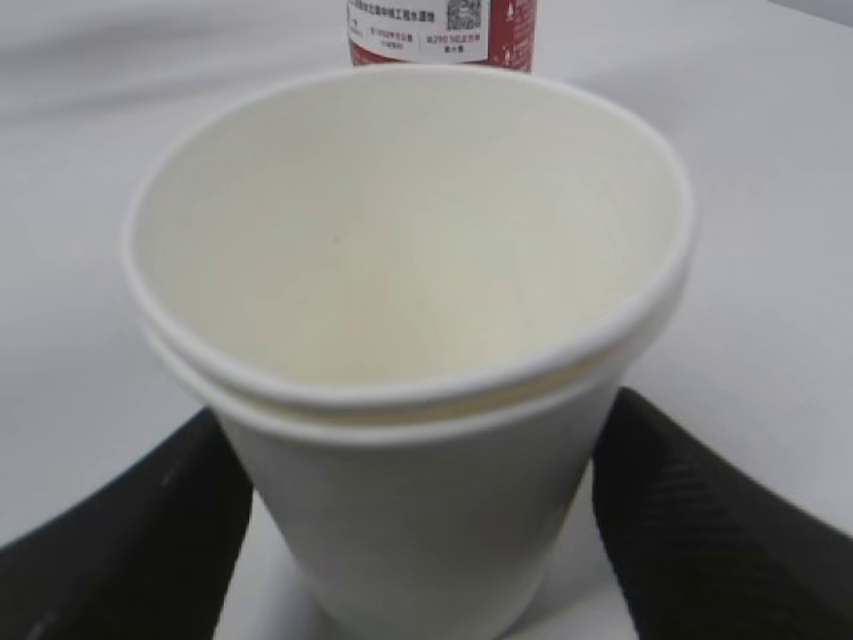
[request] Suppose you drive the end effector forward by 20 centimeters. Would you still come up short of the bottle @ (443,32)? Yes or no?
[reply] No.
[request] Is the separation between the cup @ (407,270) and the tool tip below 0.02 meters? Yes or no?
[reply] No.
